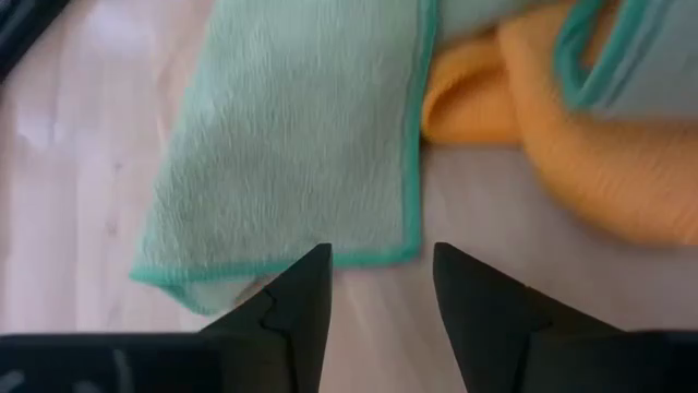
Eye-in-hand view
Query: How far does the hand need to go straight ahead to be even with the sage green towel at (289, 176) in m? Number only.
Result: 0.04
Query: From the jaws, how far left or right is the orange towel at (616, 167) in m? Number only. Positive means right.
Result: +0.06
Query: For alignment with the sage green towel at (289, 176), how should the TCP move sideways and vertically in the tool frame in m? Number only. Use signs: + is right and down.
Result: (-0.03, -0.02)
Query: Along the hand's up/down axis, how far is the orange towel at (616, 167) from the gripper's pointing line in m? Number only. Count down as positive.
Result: -0.03
